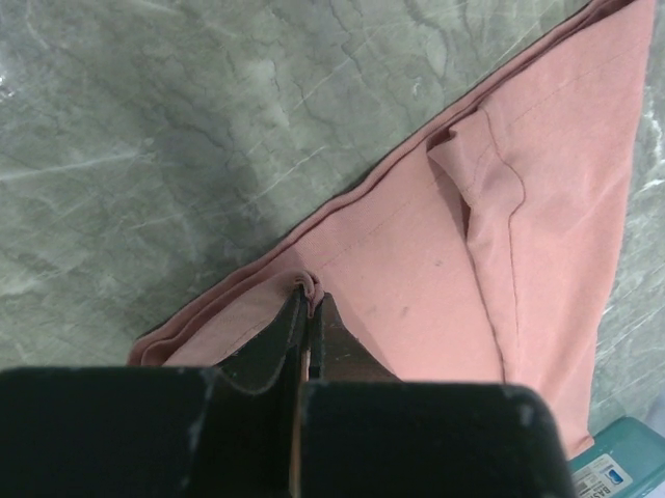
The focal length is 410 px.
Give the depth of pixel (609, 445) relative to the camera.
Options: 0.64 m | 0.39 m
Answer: 0.64 m
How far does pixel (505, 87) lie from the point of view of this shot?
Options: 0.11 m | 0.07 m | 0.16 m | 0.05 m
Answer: 0.16 m
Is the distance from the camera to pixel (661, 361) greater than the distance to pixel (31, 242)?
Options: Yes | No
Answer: Yes
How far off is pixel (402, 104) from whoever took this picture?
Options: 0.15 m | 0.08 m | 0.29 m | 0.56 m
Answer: 0.15 m
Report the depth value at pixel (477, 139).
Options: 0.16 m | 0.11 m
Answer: 0.16 m
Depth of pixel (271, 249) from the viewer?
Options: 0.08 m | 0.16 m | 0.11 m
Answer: 0.16 m
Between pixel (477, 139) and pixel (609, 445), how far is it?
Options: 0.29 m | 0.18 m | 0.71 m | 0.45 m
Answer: 0.71 m
